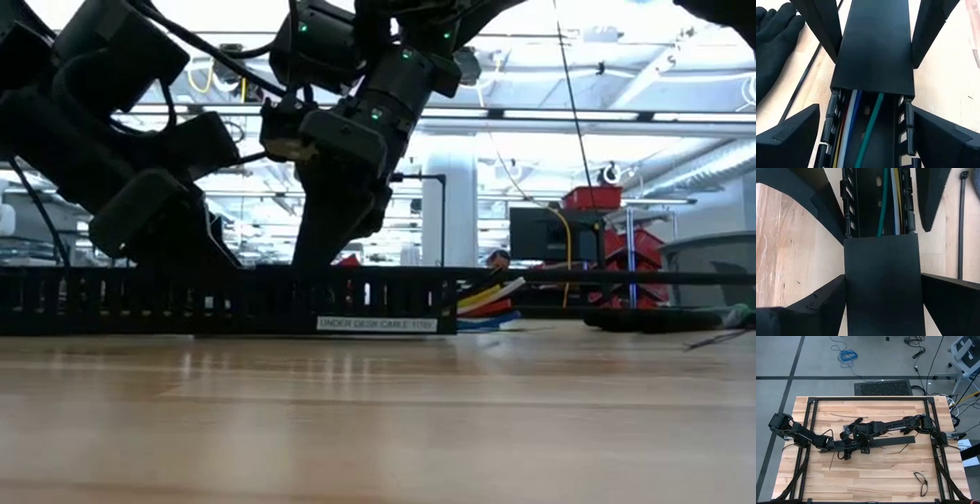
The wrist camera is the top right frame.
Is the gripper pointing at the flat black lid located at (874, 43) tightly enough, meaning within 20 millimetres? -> Nope
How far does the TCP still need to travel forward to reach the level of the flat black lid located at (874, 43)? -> Still 1.2 centimetres.
